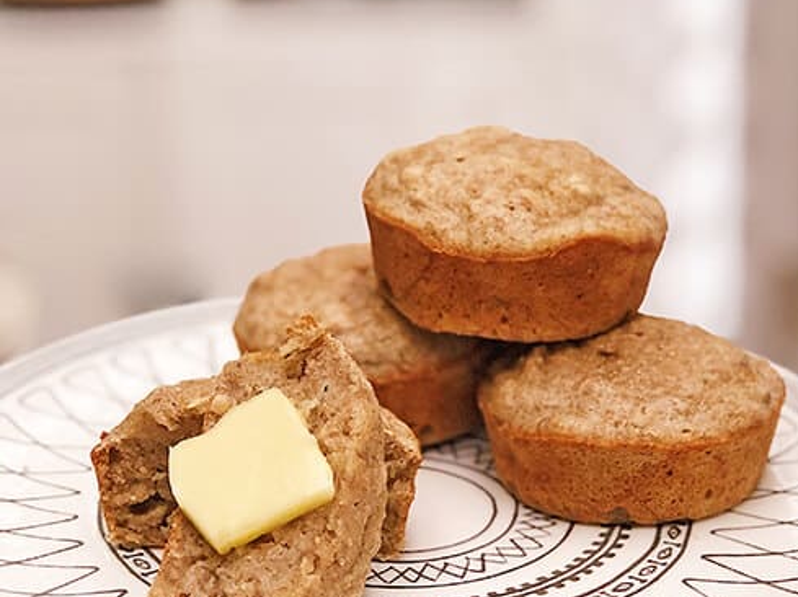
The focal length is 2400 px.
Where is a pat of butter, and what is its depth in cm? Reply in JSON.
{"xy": [250, 472], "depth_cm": 48.5}
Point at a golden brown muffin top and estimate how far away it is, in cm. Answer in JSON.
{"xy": [509, 196], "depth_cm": 55.2}
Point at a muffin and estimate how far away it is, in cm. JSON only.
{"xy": [301, 548], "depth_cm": 48.2}
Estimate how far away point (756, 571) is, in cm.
51.7
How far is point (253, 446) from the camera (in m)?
0.49
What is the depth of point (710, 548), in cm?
53.0
